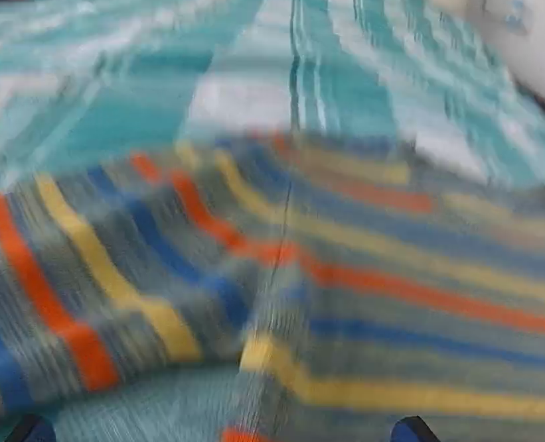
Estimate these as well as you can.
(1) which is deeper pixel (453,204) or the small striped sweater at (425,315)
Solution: pixel (453,204)
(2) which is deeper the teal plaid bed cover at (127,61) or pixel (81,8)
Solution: pixel (81,8)
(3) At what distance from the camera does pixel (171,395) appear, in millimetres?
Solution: 115 millimetres
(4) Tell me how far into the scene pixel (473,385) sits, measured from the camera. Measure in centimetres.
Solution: 13.9 centimetres
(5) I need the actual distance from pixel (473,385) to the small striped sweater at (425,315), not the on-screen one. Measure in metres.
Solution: 0.037 metres
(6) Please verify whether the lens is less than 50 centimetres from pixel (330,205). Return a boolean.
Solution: true
